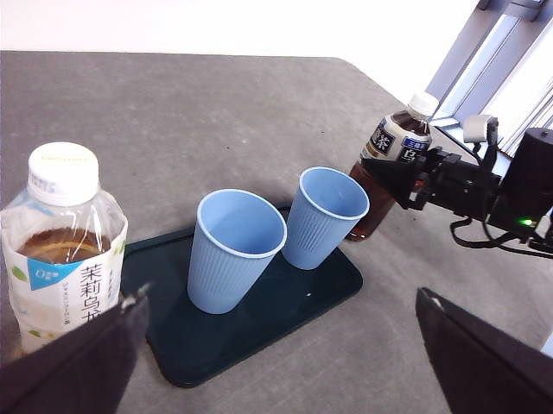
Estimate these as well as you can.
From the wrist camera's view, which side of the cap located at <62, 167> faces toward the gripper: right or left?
Right

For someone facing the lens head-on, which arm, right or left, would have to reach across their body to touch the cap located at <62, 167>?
Left

